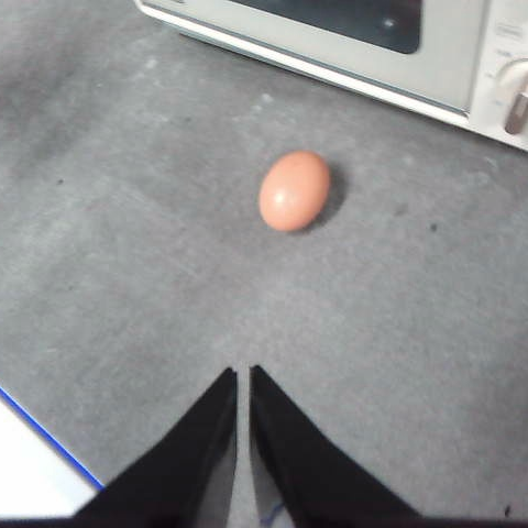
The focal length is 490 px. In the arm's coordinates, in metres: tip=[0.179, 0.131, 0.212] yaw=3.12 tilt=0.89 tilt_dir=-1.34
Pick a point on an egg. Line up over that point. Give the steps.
Egg: pixel (295, 190)
Spot straight below the gripper: (338, 462)
Offset right in the picture ≈ -0.008 m
Offset up in the picture ≈ 0.160 m
Picture right, in the arm's axes = (cos(yaw), sin(yaw)) = (cos(3.12), sin(3.12)) = (-1.000, 0.022)
Picture up, in the arm's axes = (-sin(yaw), cos(yaw)) = (-0.022, -1.000)
Move = offset right × picture right + offset up × picture up = -0.008 × (-1.000, 0.022) + 0.160 × (-0.022, -1.000) = (0.004, -0.160) m
Goal = tip + move = (0.179, 0.131) + (0.004, -0.160) = (0.183, -0.029) m
Distance to move = √(0.004² + (-0.160)²) = 0.160 m
Lined up before moving (within 0.02 m)? 0.160 ≥ 0.02, so no
